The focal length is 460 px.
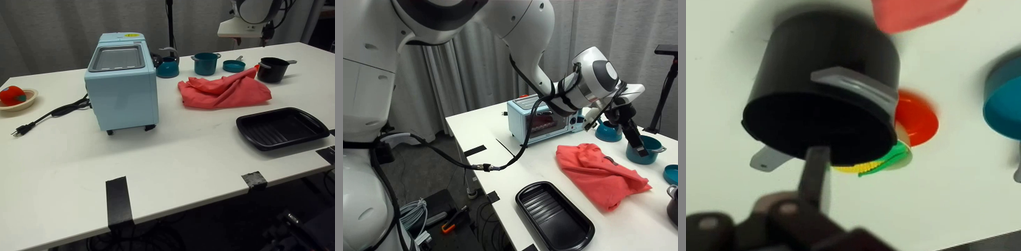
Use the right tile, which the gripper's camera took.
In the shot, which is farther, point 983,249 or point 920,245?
point 983,249

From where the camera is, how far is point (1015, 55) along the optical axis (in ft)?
1.227

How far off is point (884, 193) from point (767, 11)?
361 mm

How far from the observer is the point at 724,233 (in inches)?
4.23

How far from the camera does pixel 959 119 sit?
1.538 ft

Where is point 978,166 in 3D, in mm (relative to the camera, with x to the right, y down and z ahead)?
(152, 50, 555)

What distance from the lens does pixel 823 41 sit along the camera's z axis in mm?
326

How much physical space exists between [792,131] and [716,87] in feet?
0.429

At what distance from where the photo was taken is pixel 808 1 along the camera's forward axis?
35.1cm

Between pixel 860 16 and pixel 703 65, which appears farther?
pixel 703 65

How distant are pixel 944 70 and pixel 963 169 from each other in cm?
19.7

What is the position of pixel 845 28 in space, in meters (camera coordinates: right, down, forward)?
(-0.006, -0.071, 0.335)

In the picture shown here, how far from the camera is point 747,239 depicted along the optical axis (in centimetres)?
11.4

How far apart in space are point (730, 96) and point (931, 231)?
1.441 feet

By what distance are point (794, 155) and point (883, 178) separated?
0.242m

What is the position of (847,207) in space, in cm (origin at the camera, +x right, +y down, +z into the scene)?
(-0.9, 12.6, 71.0)

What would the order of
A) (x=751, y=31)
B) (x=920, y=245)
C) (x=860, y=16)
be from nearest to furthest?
(x=860, y=16) < (x=751, y=31) < (x=920, y=245)

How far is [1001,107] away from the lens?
42.3 cm

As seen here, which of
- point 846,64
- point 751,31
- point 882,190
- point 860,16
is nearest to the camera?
point 846,64

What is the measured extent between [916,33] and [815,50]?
9.2 centimetres

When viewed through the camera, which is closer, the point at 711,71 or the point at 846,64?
the point at 846,64

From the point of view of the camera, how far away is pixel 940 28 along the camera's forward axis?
35.8 centimetres

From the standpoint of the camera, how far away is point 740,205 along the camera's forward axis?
751 mm
